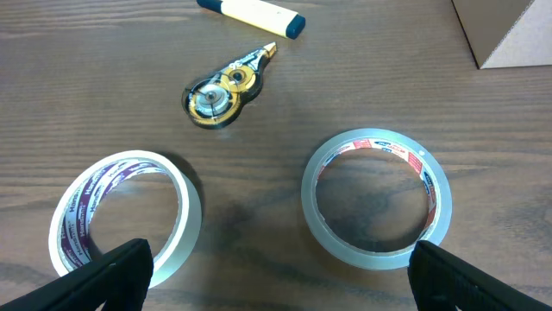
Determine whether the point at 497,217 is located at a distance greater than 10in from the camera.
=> No
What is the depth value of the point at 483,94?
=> 0.215m
